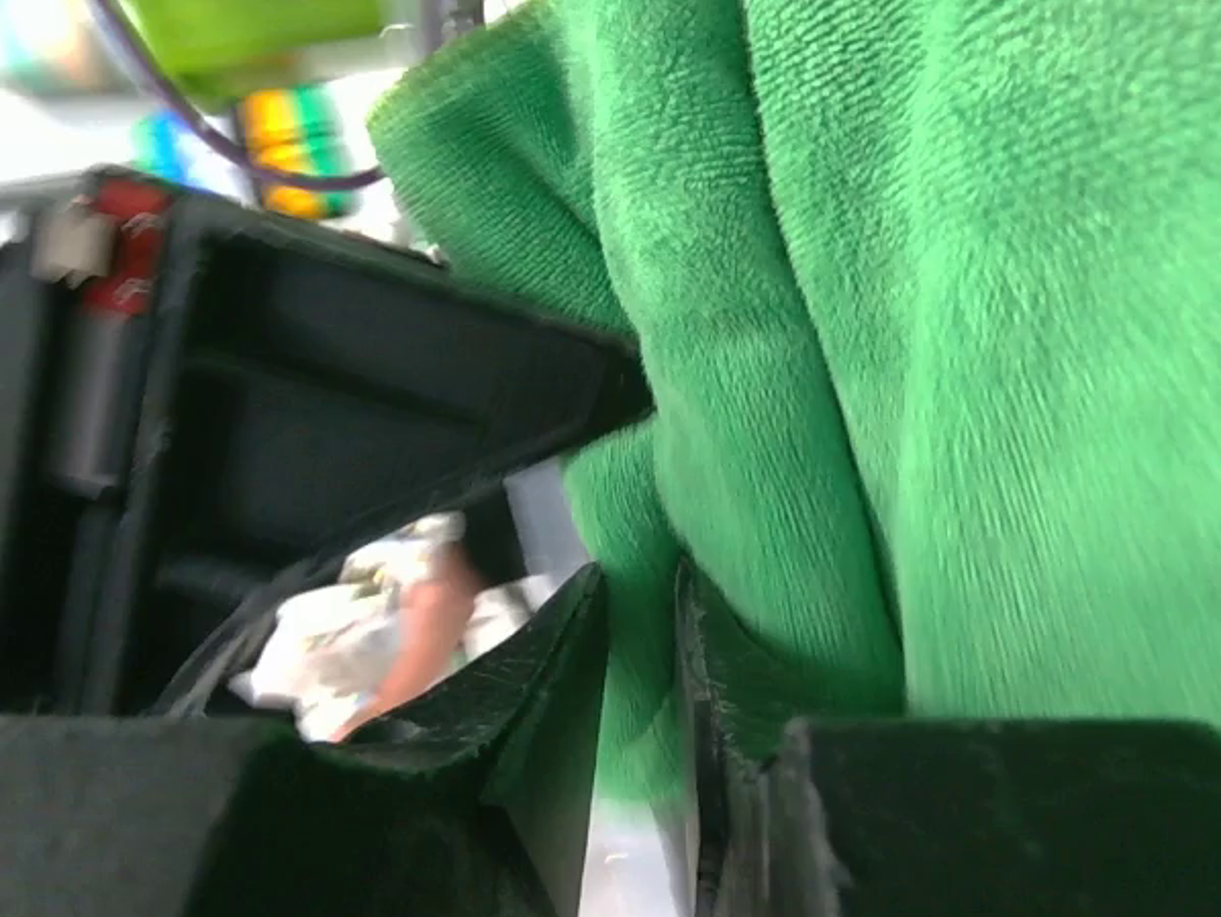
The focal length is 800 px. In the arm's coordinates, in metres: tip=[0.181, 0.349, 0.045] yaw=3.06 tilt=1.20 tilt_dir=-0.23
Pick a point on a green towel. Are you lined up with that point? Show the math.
Green towel: pixel (950, 264)
Going straight down, the gripper lands at: (641, 583)
Error right in the image ≈ 0.036 m
Error up in the image ≈ 0.077 m
Image right, in the arm's axes = (cos(yaw), sin(yaw)) = (cos(3.06), sin(3.06)) = (-0.997, 0.082)
Image up, in the arm's axes = (-sin(yaw), cos(yaw)) = (-0.082, -0.997)
Move = error right × image right + error up × image up = 0.036 × (-0.997, 0.082) + 0.077 × (-0.082, -0.997) = (-0.042, -0.074) m
Goal = tip + move = (0.181, 0.349) + (-0.042, -0.074) = (0.139, 0.275) m
Length of the move = √((-0.042)² + (-0.074)²) = 0.085 m
Lined up (within 0.02 m)? 0.085 ≥ 0.02, so no
